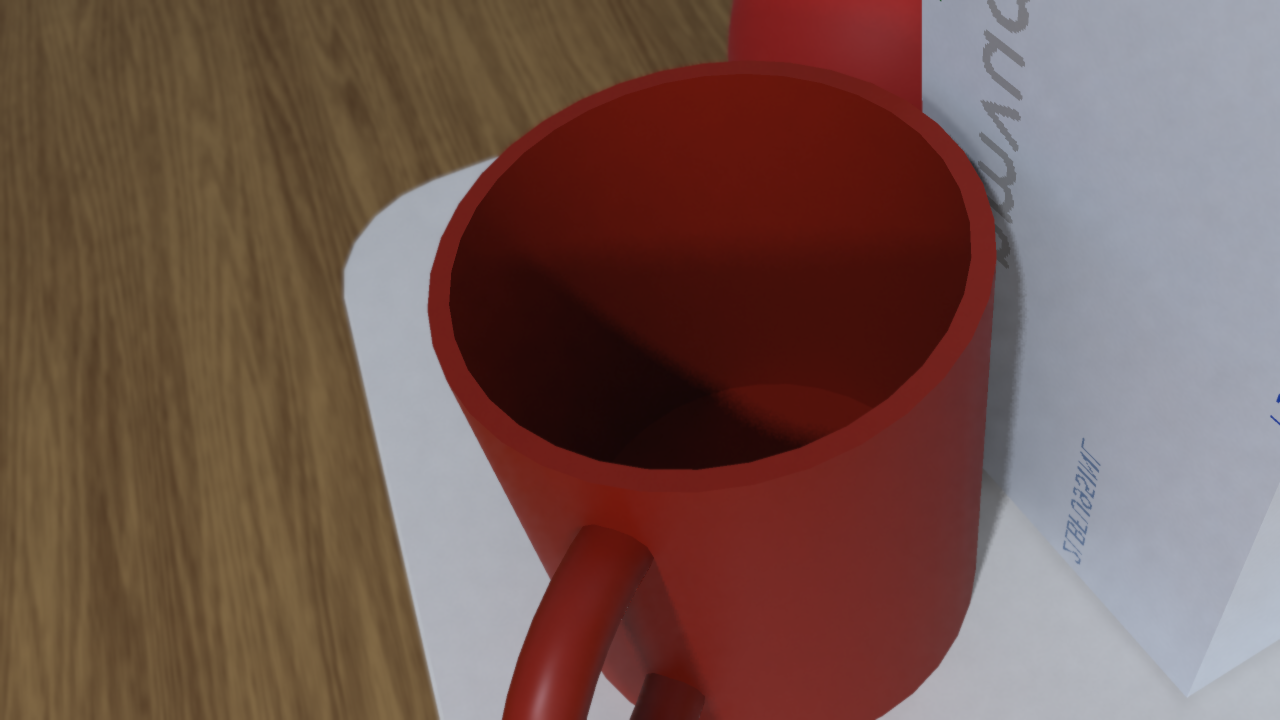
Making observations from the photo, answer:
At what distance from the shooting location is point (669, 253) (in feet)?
0.68

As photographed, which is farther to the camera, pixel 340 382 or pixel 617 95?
pixel 340 382

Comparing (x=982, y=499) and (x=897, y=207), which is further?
(x=982, y=499)

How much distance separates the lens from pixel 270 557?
628 mm

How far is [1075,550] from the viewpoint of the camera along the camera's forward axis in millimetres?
204

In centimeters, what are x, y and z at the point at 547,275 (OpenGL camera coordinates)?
(-1.5, 1.3, -19.4)

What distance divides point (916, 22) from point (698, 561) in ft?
0.39

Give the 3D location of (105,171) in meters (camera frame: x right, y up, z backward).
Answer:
(-0.372, 0.131, -0.850)

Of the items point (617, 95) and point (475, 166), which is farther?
point (475, 166)

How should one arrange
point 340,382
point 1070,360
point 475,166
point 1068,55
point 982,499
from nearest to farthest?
point 1068,55, point 1070,360, point 982,499, point 475,166, point 340,382

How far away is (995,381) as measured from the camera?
20.1 cm

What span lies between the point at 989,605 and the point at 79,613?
0.55m

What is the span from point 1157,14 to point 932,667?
4.60 inches

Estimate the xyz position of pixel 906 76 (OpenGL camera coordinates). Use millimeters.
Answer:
(49, 52, -223)

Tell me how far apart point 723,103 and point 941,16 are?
3.6cm

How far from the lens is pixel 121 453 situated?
689mm

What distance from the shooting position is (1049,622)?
205 millimetres

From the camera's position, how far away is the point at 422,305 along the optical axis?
0.28 metres

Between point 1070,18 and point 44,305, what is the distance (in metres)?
0.77

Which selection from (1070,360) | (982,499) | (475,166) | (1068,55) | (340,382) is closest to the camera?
(1068,55)

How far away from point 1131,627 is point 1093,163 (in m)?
0.09

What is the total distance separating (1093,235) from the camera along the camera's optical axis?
153mm

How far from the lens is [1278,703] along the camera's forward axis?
191mm
